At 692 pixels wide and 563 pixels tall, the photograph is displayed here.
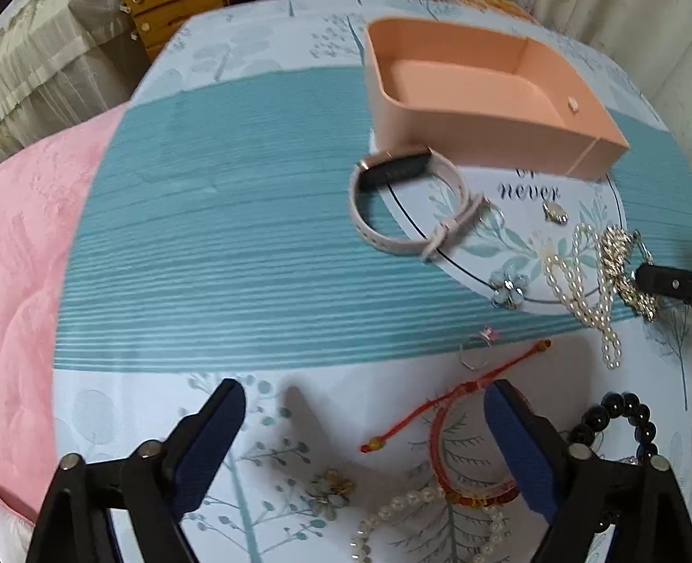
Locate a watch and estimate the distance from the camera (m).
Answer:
(405,204), 0.175 m

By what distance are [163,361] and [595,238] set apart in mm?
277

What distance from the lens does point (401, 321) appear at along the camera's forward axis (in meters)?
0.152

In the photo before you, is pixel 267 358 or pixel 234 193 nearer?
pixel 267 358

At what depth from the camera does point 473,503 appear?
0.118 meters

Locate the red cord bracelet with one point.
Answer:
(462, 444)

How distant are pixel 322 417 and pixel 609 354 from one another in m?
0.174

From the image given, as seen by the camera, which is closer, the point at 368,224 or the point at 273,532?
the point at 273,532

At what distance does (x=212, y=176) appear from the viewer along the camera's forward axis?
0.603 feet

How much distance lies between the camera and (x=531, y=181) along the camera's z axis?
0.602 feet

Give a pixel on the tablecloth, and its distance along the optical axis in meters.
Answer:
(218, 235), 0.169 meters

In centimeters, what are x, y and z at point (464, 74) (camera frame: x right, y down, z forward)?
(9.9, -18.0, 22.1)

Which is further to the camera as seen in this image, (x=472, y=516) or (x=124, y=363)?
(x=124, y=363)

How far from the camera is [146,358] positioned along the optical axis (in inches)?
5.74

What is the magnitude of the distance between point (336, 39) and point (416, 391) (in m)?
0.302

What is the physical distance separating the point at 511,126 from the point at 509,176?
0.043 metres

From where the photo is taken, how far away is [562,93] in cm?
19.5

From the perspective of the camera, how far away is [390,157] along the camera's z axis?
158 mm

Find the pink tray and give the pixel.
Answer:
(473,120)

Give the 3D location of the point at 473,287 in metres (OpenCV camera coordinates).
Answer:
(0.066, 0.003, 0.158)

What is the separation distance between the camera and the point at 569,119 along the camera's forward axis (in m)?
0.199
